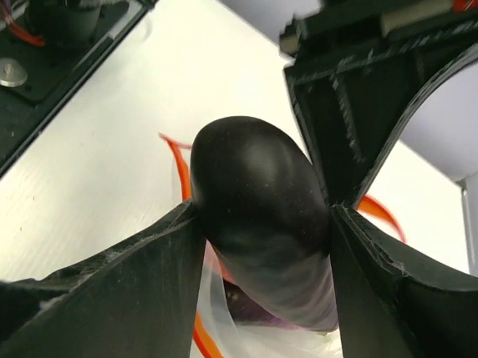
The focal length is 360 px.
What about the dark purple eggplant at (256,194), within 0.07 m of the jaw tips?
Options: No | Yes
Yes
